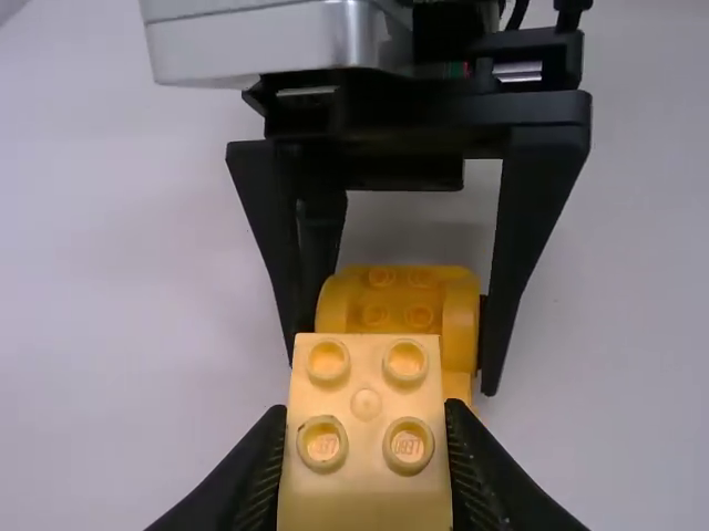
- gap between jaw tips and the yellow block at (366, 498)?
- around 18 millimetres
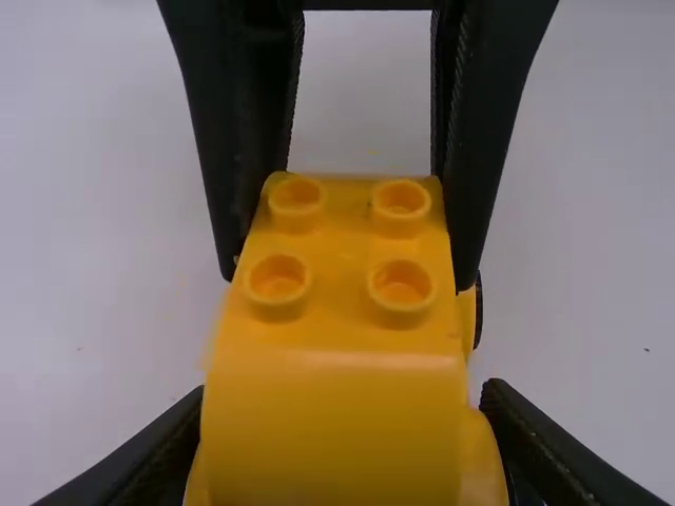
- gap between jaw tips and the yellow car at (332, 421)?
- around 43 millimetres
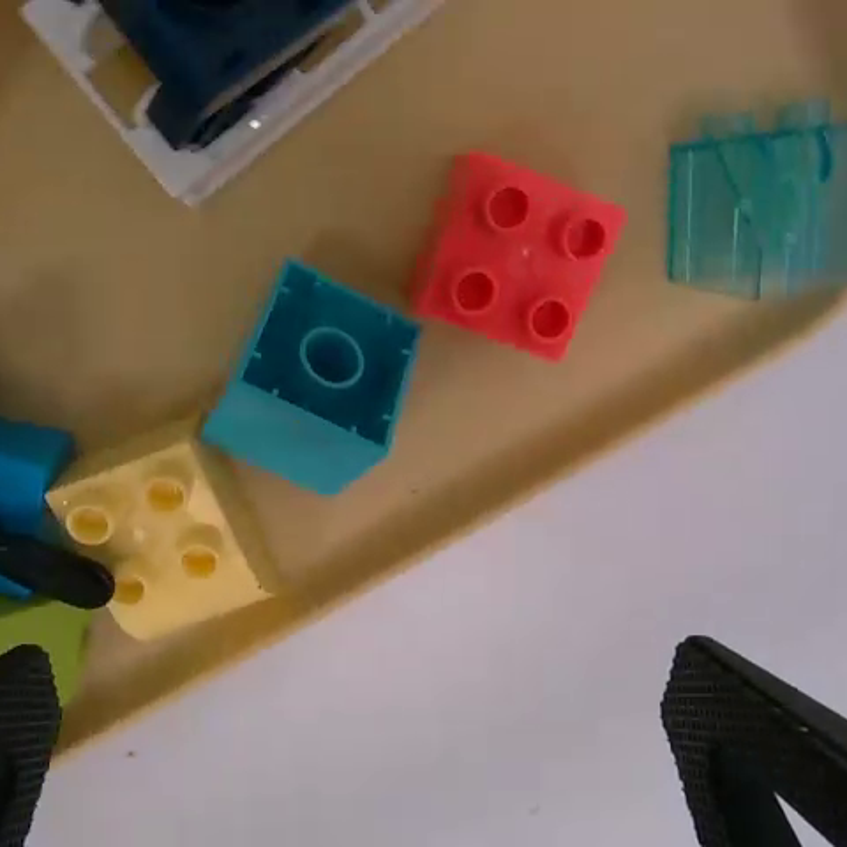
- gap between jaw tips and the pale yellow block at (164, 535)?
- around 65 millimetres
